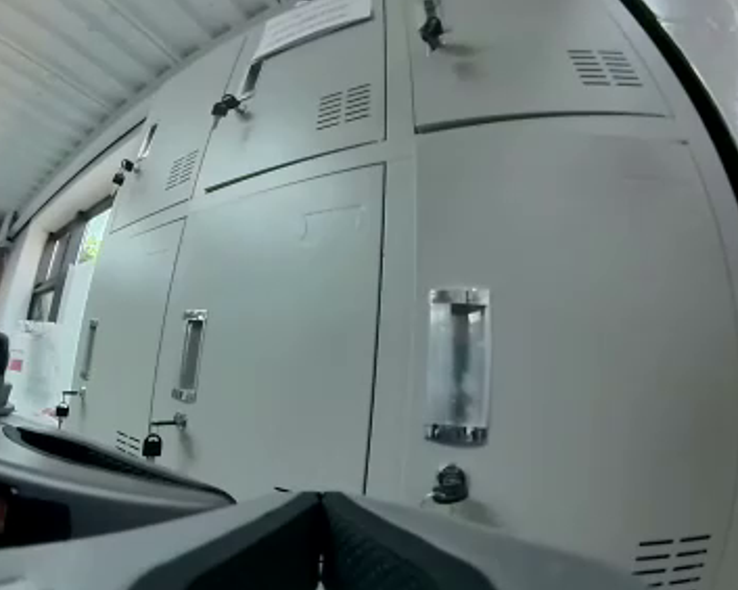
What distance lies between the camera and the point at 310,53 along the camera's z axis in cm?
43.0

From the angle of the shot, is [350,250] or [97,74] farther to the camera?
[97,74]

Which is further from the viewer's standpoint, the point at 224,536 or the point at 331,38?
the point at 331,38

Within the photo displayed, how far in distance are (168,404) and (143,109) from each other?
222.4 centimetres

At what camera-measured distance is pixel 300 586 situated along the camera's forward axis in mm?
78

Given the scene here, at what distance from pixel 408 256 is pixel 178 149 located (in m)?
0.48

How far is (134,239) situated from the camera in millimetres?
452

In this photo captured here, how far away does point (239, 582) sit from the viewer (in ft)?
0.17

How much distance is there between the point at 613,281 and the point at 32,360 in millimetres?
1893

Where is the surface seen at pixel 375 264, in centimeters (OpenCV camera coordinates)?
(0.6, -2.7, 28.2)

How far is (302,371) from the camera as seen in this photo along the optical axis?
27.4 centimetres

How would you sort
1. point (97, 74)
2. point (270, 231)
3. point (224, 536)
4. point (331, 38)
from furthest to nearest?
point (97, 74) → point (331, 38) → point (270, 231) → point (224, 536)

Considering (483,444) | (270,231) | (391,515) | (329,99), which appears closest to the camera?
(391,515)

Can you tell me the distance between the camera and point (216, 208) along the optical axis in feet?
1.27

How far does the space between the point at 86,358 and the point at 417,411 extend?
0.56 meters

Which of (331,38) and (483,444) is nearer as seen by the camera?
(483,444)

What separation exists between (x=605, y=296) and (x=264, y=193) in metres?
0.35

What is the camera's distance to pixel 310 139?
0.36m

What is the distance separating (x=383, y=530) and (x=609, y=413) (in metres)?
0.20

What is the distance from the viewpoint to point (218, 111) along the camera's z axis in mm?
391

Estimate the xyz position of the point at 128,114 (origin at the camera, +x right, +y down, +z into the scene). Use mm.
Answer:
(-1534, -1264, 1620)

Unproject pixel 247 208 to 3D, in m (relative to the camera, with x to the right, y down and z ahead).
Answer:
(-0.145, -0.109, 0.364)

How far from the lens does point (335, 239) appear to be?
305 millimetres
